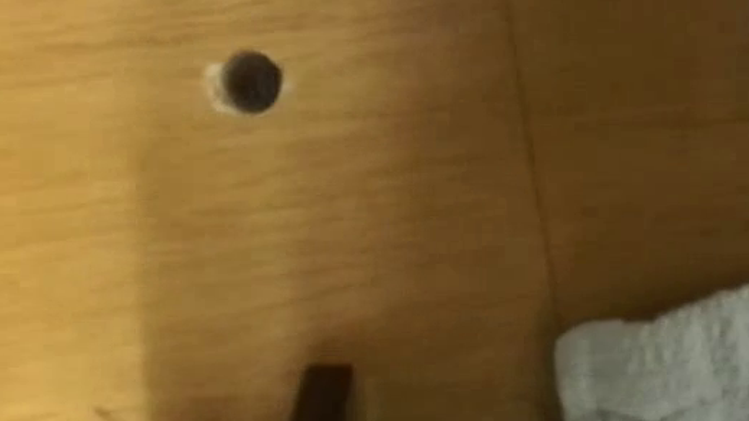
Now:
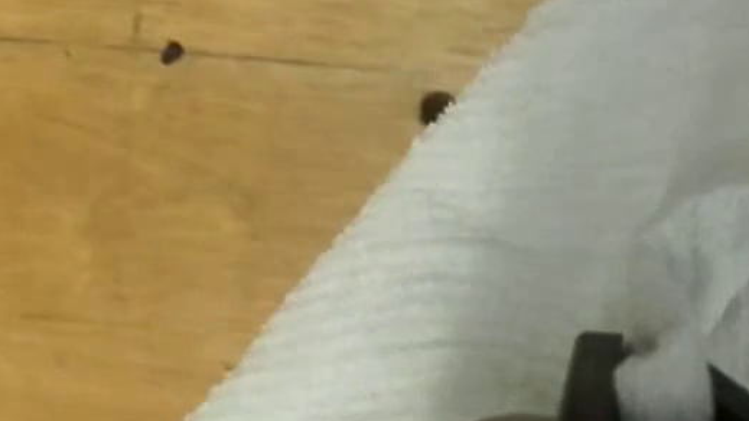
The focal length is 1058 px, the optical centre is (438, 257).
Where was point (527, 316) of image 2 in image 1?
out of view
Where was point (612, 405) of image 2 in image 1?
on the gripper
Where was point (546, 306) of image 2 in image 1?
out of view
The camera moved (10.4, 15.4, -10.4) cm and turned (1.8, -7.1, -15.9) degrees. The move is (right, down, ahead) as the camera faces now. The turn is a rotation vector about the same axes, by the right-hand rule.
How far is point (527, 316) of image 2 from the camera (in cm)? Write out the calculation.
Same point in image 1: out of view, so can't triangulate
Depth by eye ≈ 16.8 cm
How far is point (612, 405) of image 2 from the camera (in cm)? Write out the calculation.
Same point in image 1: it moves with the camera, so can't triangulate
Depth by eye ≈ 14.0 cm
